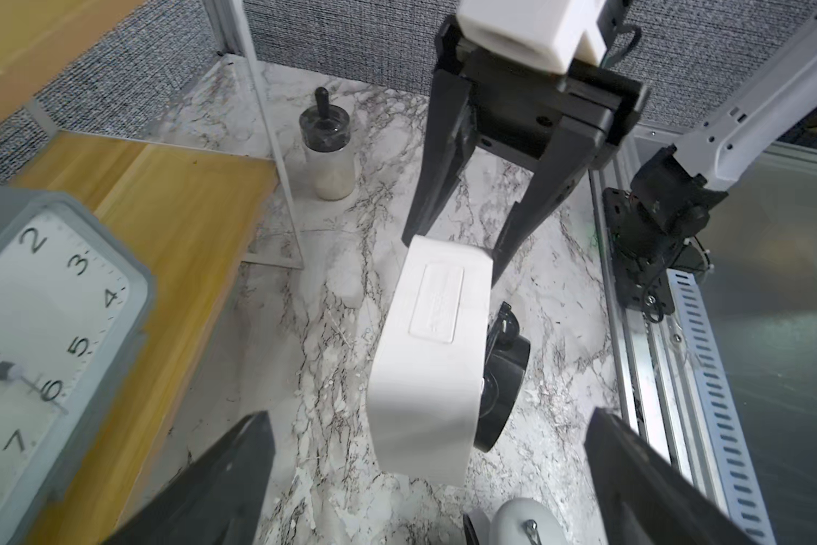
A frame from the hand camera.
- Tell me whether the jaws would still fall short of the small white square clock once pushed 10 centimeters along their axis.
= No.
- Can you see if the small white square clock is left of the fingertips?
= Yes.
